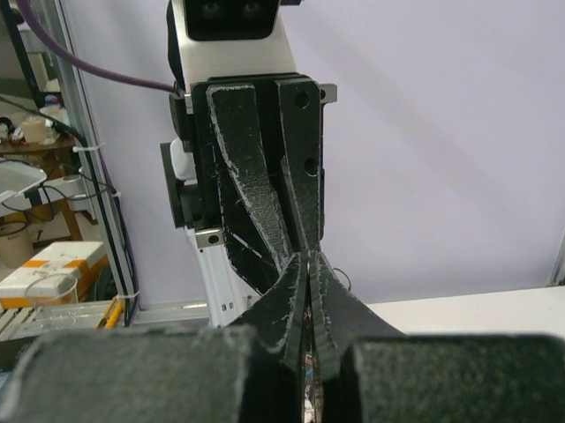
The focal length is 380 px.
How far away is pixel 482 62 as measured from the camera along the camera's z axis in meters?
0.666

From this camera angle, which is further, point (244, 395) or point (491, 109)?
point (491, 109)

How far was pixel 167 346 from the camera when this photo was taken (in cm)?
3.4

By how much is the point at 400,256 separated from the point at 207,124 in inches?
29.00

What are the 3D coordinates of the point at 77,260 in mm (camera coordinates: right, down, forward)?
(-669, 161, 1295)

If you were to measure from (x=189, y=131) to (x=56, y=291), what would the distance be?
1.099m

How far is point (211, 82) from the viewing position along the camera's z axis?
0.181m

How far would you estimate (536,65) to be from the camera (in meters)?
0.671

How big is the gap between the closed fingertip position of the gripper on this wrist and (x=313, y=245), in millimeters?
31

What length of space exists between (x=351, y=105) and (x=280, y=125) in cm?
54.9

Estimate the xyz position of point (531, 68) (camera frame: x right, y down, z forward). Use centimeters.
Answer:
(46.3, -26.8, 67.3)

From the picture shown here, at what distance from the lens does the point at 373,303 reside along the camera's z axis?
83.0 centimetres

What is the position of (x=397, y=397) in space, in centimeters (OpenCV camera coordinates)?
(0.9, 1.5, 2.9)

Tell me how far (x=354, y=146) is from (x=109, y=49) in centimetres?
45.2

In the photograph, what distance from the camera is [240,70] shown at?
193 mm

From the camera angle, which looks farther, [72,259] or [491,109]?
[72,259]

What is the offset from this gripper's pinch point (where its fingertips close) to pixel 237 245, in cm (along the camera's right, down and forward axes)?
(-3.4, -0.1, 5.6)

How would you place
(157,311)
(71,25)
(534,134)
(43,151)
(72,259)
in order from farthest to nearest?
(43,151) > (72,259) > (157,311) > (534,134) > (71,25)

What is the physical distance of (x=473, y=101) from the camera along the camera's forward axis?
2.290 ft

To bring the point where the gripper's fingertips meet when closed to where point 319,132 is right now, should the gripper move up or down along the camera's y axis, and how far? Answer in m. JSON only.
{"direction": "up", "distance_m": 0.058}

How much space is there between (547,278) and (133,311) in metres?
0.976

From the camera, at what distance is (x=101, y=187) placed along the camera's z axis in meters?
0.714

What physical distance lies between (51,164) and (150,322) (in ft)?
6.592

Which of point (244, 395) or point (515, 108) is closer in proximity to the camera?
point (244, 395)

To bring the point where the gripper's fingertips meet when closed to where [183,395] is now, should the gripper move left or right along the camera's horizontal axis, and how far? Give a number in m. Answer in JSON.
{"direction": "left", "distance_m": 0.018}

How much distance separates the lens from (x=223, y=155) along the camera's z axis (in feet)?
0.590

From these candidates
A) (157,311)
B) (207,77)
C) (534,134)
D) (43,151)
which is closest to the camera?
(207,77)
